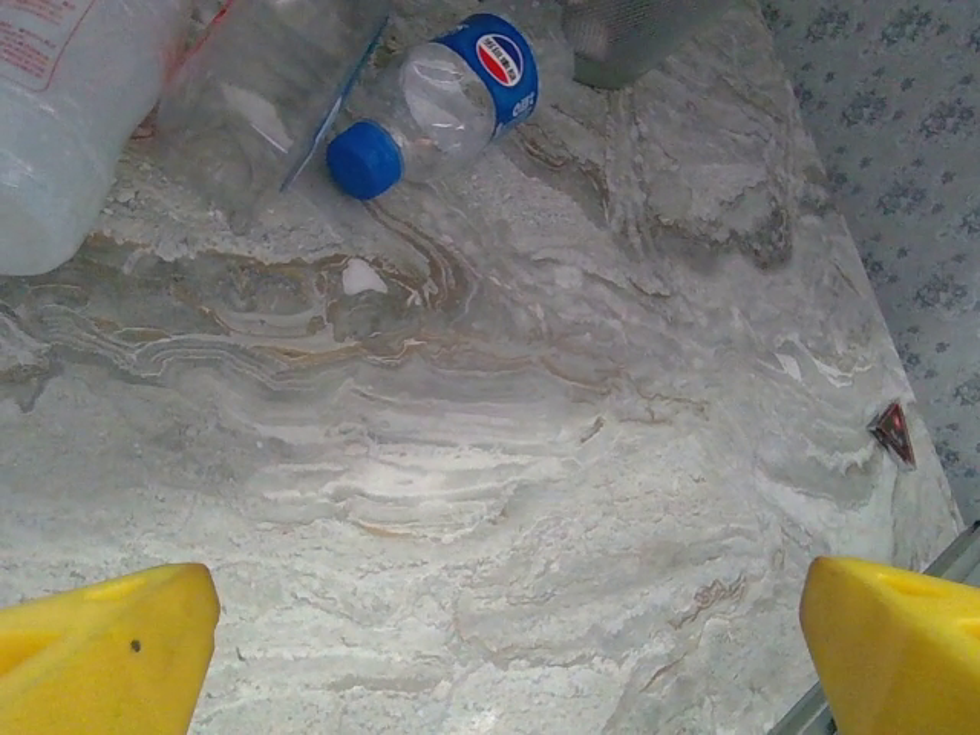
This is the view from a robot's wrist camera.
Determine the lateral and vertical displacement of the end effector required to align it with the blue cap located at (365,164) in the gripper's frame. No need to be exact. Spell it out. left sixty-one millimetres, up forty millimetres
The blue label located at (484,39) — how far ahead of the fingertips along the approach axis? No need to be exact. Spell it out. two hundred fifty-eight millimetres
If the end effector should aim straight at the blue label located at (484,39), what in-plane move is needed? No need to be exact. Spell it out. left eleven millimetres, up ninety-one millimetres
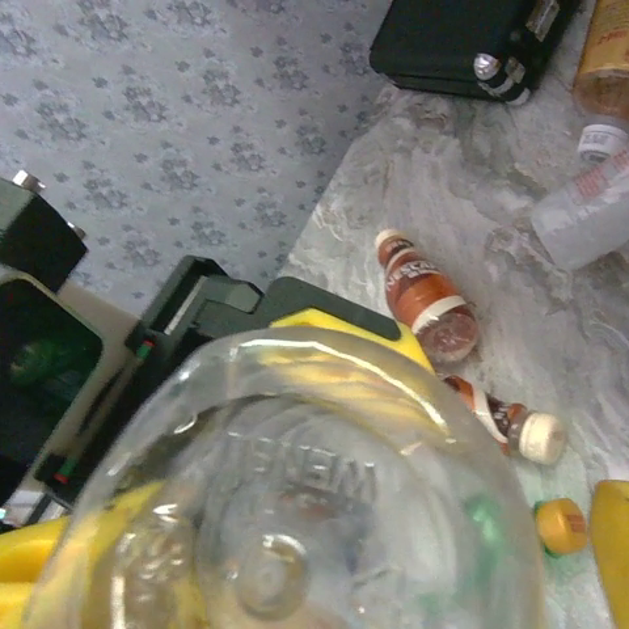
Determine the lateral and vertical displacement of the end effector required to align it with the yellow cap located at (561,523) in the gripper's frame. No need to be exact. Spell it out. right ninety-eight millimetres, down one hundred fifty-nine millimetres
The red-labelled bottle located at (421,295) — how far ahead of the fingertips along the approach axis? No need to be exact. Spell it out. three hundred millimetres
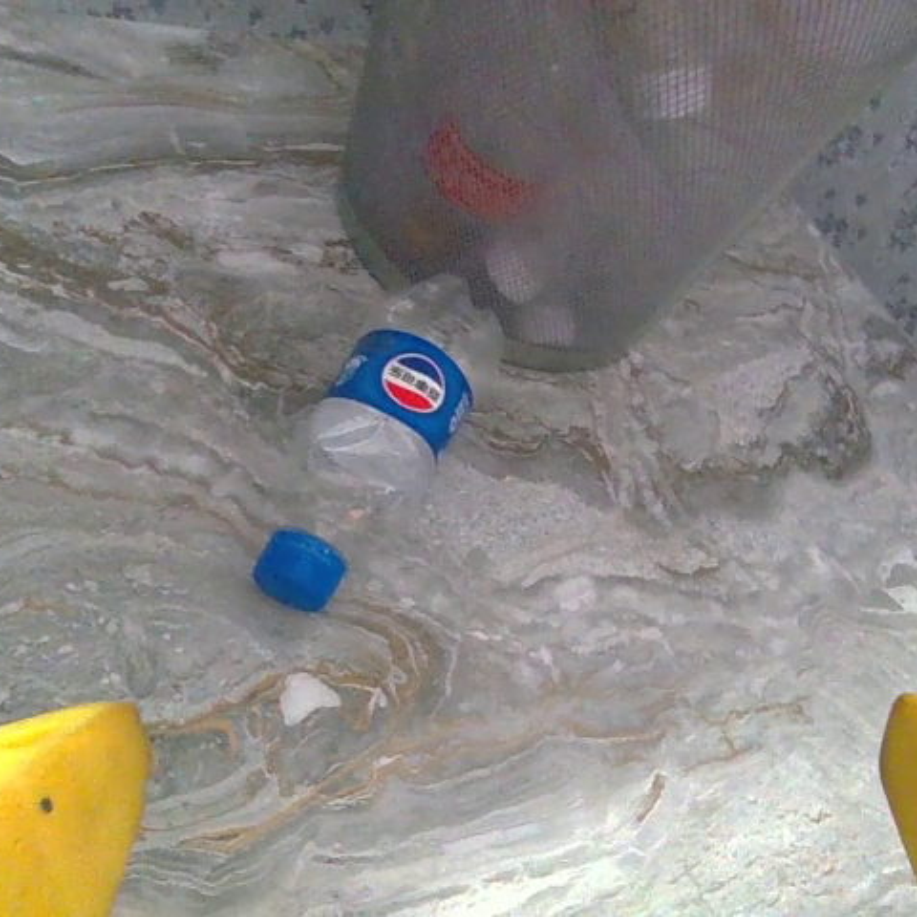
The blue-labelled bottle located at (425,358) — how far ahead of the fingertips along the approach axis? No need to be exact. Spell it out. two hundred twenty-seven millimetres
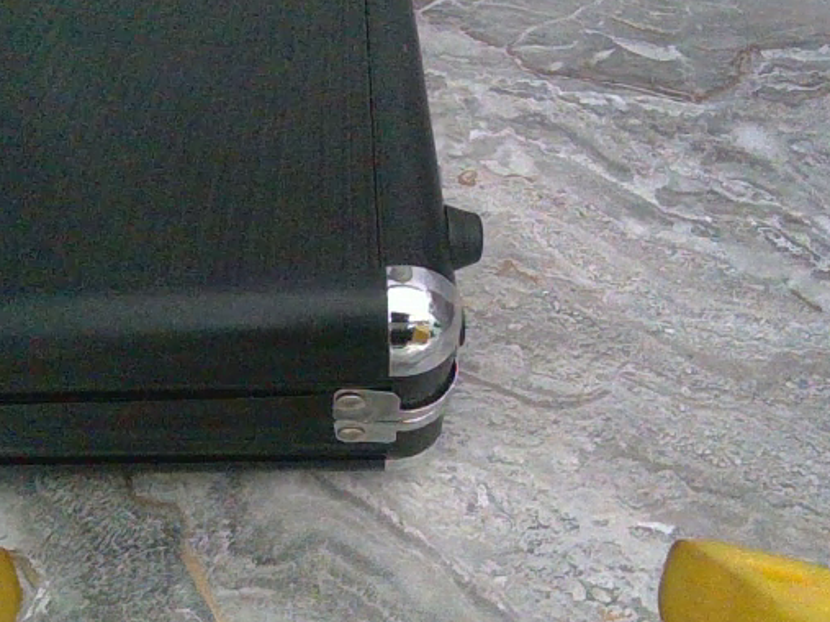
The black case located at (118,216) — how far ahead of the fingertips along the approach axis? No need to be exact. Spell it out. sixty-five millimetres
